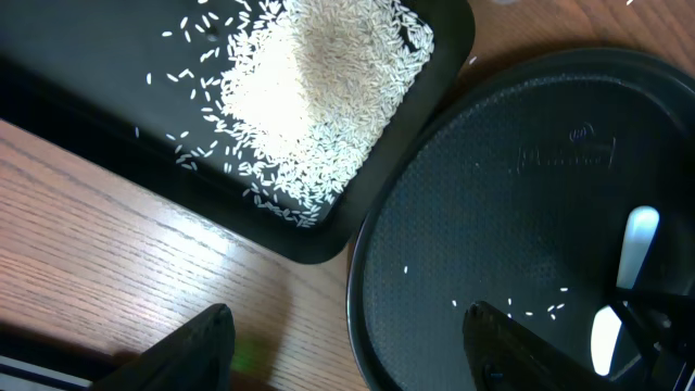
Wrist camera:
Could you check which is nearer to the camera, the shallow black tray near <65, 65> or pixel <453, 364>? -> The shallow black tray near <65, 65>.
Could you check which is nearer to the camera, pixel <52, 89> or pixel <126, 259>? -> Pixel <52, 89>.
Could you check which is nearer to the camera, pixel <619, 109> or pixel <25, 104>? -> Pixel <25, 104>.
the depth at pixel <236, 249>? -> 10.2 inches.
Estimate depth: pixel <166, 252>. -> 9.8 inches.
